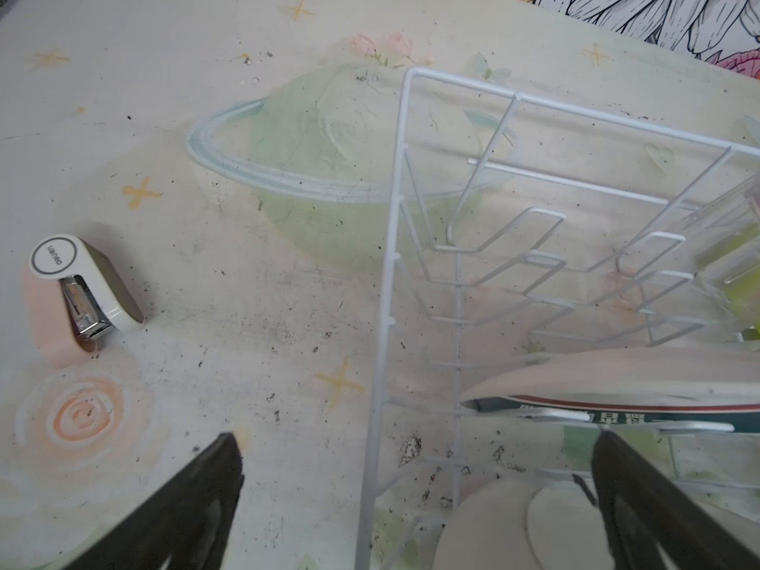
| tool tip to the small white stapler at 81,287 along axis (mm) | 113 |
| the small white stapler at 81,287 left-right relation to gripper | left |
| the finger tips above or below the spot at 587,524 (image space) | above |
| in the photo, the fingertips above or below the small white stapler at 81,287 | below |
